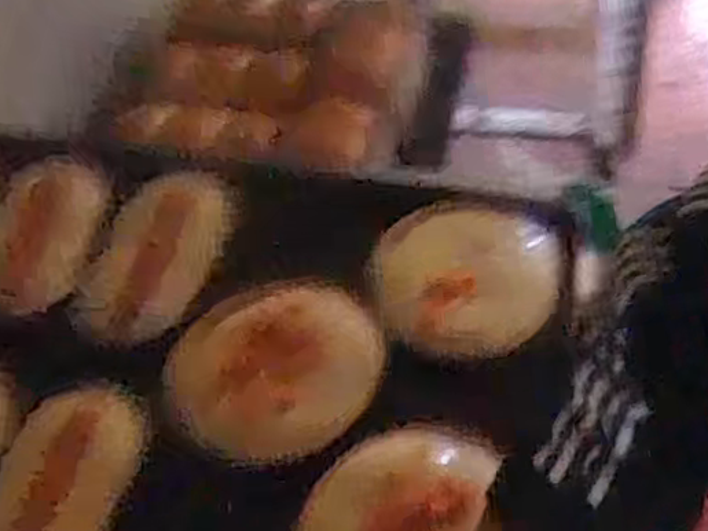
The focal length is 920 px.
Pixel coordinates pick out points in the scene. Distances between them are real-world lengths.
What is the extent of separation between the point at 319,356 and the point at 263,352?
0.135 ft

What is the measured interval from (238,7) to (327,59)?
121mm

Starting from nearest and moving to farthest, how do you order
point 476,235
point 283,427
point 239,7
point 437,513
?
point 437,513, point 283,427, point 476,235, point 239,7

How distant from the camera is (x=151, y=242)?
2.545 ft

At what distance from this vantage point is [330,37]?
120.4 centimetres

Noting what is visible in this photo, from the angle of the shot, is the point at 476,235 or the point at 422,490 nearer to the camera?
the point at 422,490

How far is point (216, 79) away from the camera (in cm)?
115.0

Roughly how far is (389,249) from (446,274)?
4.9 centimetres

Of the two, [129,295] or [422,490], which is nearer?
[422,490]

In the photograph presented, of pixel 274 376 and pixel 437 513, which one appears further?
pixel 274 376

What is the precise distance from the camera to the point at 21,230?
786 mm

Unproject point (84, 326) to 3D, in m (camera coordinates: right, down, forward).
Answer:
(-0.198, 0.047, 0.774)

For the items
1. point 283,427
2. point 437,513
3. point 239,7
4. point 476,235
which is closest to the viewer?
point 437,513

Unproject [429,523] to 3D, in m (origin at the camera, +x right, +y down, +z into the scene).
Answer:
(0.052, 0.168, 0.602)

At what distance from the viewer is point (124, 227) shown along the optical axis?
78.2cm

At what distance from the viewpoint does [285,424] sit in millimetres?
672

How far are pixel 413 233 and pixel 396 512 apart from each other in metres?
0.235

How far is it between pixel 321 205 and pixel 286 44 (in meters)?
0.477

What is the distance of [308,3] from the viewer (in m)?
1.176

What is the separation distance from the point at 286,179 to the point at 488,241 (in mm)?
167

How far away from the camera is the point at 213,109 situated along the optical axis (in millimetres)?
1175

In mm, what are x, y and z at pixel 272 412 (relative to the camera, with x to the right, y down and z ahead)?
(-52, 104, 679)

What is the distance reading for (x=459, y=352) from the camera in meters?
0.728
